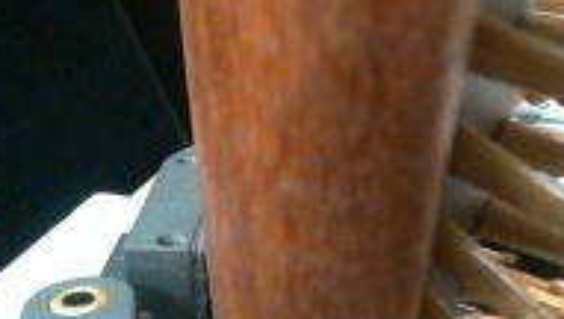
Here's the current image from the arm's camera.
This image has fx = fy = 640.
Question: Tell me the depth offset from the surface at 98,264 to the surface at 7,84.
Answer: 701 millimetres

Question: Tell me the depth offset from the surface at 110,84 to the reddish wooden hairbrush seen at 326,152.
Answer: -1222 millimetres

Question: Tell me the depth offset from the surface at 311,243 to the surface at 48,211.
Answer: 1172 millimetres

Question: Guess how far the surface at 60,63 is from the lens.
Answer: 1194 millimetres

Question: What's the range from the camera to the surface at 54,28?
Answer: 1177 millimetres

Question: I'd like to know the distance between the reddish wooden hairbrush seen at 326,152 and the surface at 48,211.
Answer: 1262 millimetres

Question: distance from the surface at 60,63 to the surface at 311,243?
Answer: 1225 millimetres

